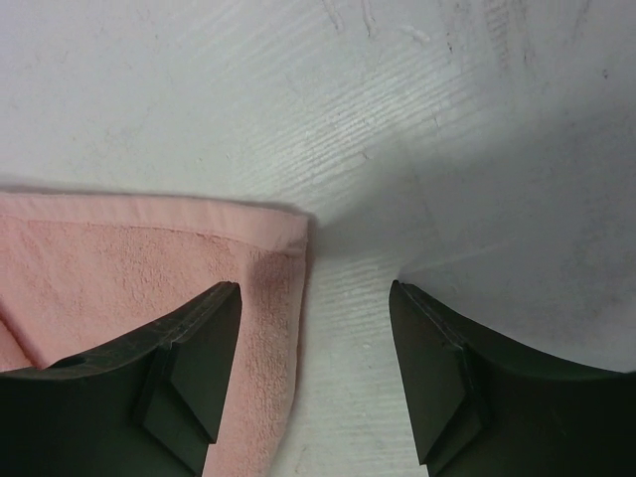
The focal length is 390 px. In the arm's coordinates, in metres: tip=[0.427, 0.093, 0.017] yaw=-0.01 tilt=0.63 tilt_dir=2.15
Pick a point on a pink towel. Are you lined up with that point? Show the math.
Pink towel: at (120, 269)
Where the gripper would land if lowered straight down: (320, 272)
Error right in the image ≈ -0.113 m
Error up in the image ≈ -0.018 m
Image right, in the arm's axes = (cos(yaw), sin(yaw)) = (cos(-0.01), sin(-0.01)) = (1.000, -0.010)
Image up, in the arm's axes = (-sin(yaw), cos(yaw)) = (0.010, 1.000)
Move = error right × image right + error up × image up = -0.113 × (1.000, -0.010) + (-0.018) × (0.010, 1.000) = (-0.113, -0.017) m
Goal = tip + move = (0.427, 0.093) + (-0.113, -0.017) = (0.314, 0.076) m
Length of the move = √((-0.113)² + (-0.017)²) = 0.114 m
Lined up (within 0.02 m)? 0.114 ≥ 0.02, so no
